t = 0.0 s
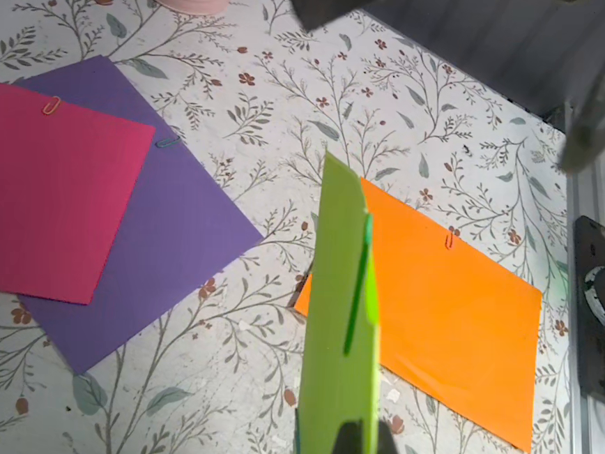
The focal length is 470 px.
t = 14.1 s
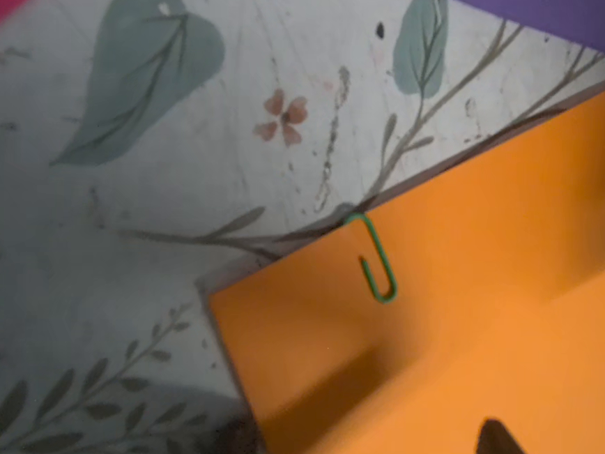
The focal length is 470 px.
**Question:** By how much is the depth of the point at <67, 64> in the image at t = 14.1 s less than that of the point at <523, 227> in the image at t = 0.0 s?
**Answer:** 40.2 cm

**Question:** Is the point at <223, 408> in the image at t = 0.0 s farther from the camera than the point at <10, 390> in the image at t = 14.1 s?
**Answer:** yes

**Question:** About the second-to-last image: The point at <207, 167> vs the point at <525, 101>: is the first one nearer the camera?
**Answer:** yes

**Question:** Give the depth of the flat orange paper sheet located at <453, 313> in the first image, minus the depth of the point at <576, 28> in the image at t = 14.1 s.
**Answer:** 28.6 cm

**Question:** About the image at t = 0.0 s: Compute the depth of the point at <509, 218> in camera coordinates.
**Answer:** 48.2 cm

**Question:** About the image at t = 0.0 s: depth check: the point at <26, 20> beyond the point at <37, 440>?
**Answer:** yes

